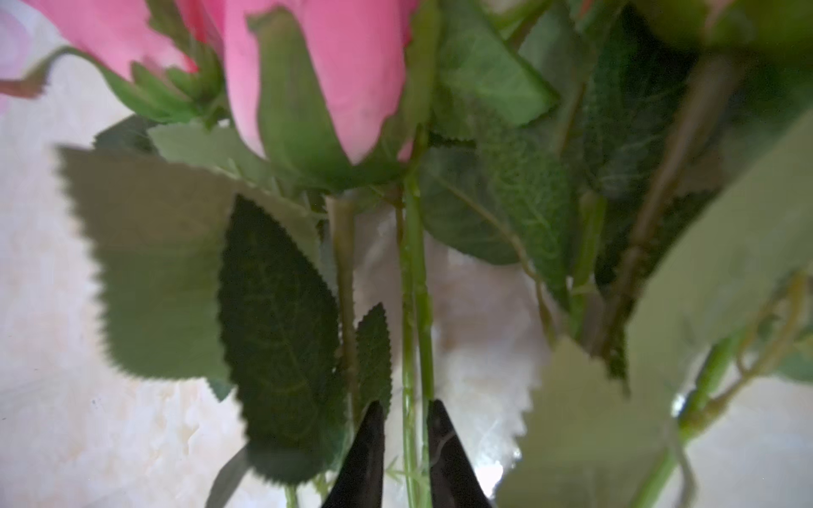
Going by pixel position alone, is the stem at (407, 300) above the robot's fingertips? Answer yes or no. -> Yes.
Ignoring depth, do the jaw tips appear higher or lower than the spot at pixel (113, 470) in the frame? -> In the frame, the jaw tips appear higher than the spot at pixel (113, 470).
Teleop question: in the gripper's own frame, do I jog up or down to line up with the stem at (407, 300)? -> You'd move up.
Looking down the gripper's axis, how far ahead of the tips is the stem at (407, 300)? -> Looks like 0.03 m.
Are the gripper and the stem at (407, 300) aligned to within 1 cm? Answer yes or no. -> no
